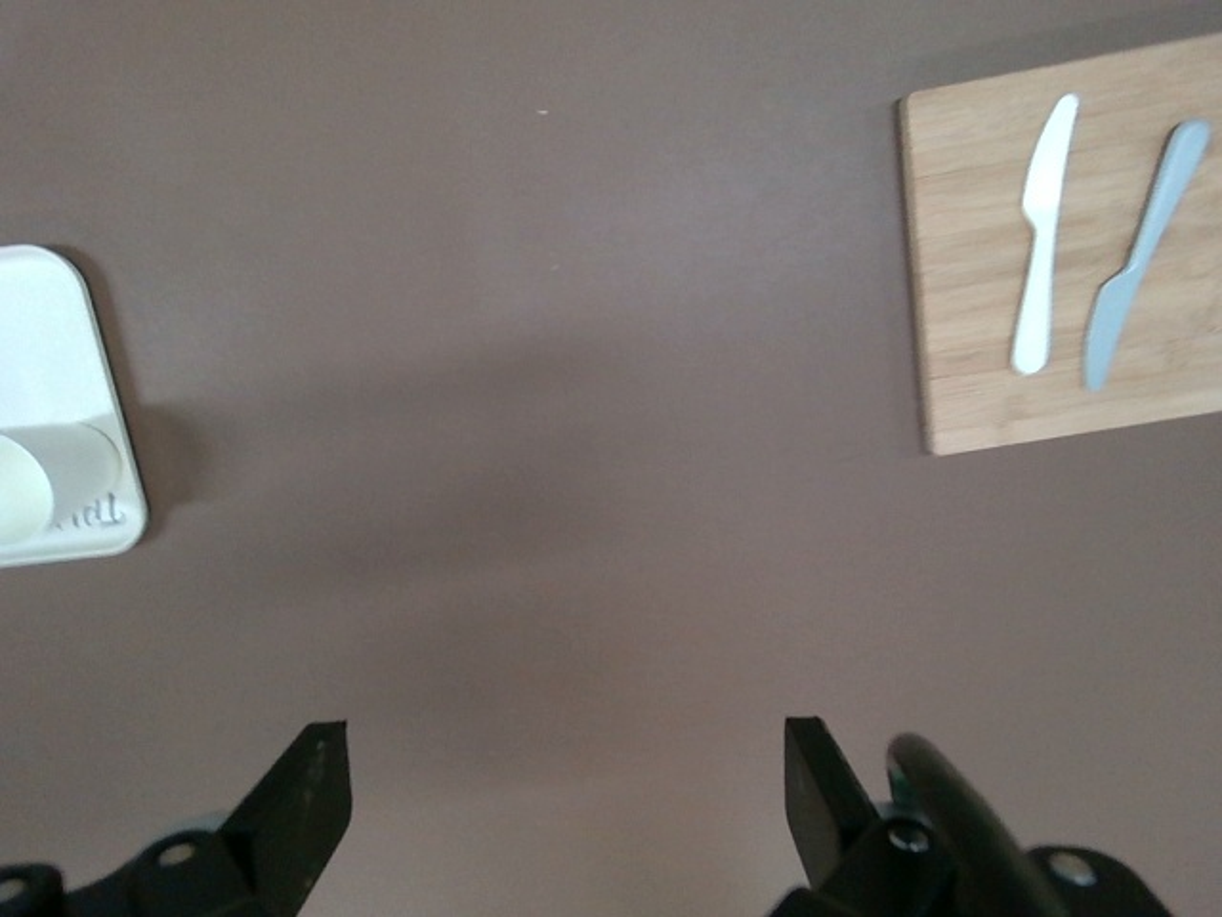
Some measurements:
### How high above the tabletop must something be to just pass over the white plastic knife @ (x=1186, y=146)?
around 0.016 metres

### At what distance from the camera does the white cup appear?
around 0.457 metres

